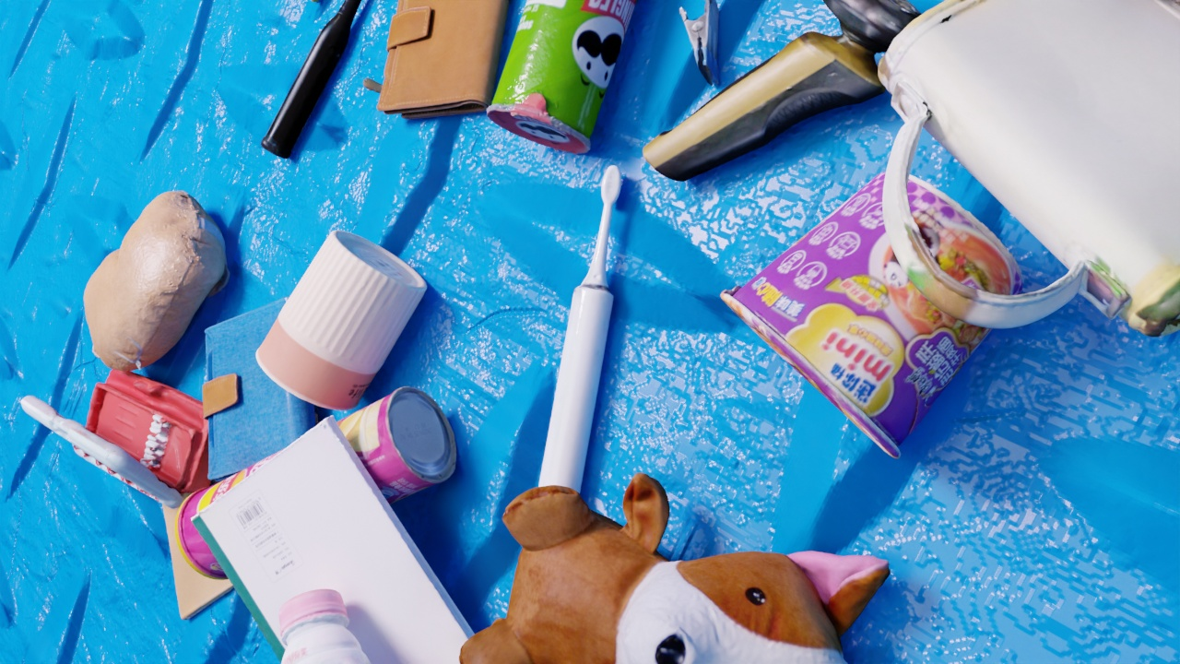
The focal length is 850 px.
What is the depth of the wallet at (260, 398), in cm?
68.0
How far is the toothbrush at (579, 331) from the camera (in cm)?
52.9
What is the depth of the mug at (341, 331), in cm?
62.9
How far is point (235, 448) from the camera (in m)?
0.703
